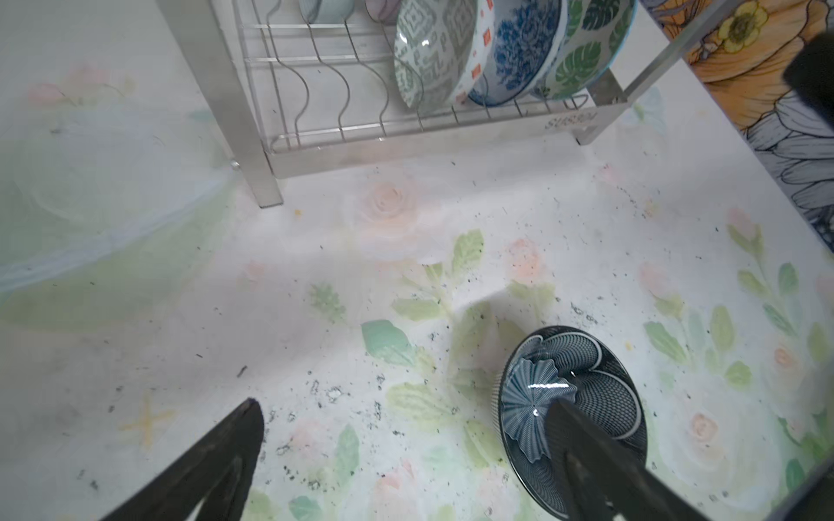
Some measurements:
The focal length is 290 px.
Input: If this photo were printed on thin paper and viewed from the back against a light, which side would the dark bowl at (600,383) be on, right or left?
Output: left
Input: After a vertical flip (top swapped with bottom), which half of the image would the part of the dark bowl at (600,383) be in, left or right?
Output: right
